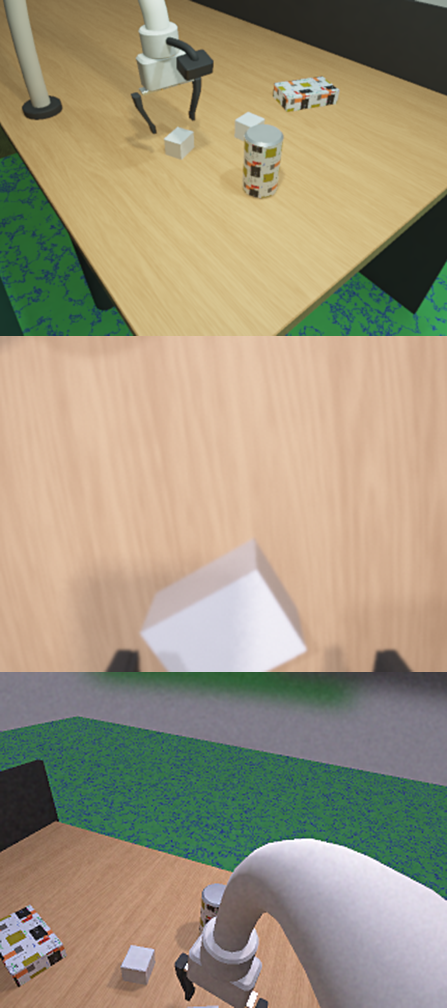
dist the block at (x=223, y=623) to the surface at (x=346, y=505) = 75 millimeters
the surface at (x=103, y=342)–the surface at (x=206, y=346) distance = 43 millimeters
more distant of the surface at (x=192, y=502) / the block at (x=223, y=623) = the surface at (x=192, y=502)
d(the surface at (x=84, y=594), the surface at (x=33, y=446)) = 72 millimeters
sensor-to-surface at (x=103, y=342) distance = 207 millimeters
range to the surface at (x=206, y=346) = 206 millimeters
